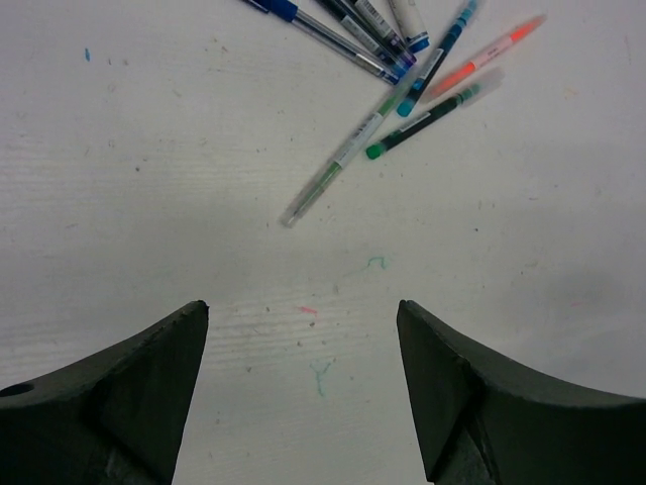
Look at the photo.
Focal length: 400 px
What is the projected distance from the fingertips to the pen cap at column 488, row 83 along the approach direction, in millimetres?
It's 231 mm.
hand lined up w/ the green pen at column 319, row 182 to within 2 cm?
no
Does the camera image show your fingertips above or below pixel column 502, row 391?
In the camera image, the fingertips are above pixel column 502, row 391.
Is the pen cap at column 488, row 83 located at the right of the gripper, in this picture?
yes
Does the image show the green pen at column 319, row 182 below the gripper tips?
No.
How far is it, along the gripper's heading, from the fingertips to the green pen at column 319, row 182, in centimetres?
12.5 cm in the pointing direction.
